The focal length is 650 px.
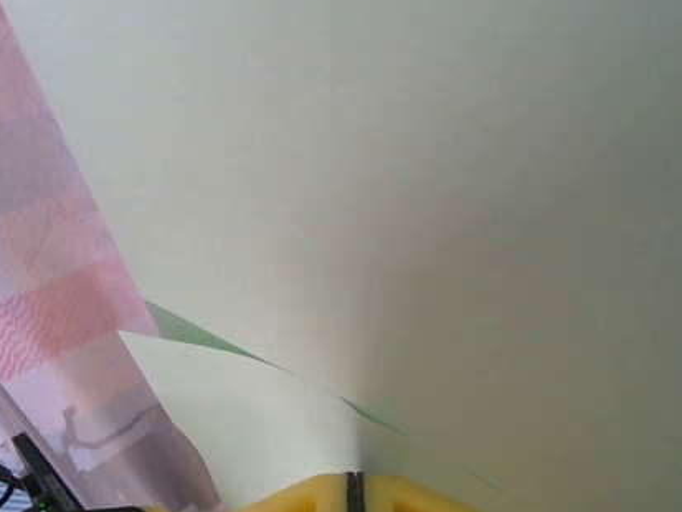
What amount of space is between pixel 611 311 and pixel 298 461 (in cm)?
7.5

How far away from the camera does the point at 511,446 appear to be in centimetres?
6.5

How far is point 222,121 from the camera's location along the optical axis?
8.1 cm

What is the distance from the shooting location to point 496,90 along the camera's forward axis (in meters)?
0.048

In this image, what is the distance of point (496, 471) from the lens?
6.9 centimetres

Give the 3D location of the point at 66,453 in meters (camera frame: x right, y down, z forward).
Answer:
(-0.148, 0.106, 0.348)

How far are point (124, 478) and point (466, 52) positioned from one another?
23.6cm

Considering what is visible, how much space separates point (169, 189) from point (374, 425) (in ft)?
0.160

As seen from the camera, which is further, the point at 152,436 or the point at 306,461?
the point at 152,436

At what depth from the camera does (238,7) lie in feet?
0.225

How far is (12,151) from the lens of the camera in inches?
6.69

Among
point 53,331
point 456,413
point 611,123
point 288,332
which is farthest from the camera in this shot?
point 53,331

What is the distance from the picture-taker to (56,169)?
147 millimetres

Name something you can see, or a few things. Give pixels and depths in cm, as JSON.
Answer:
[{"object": "paper", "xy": [489, 165], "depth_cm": 5.2}]

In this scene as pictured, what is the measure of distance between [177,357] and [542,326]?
0.320ft

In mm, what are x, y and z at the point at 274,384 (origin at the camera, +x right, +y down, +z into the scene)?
(-11, 21, 104)

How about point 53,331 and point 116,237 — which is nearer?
point 116,237

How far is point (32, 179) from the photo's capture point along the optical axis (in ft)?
0.546
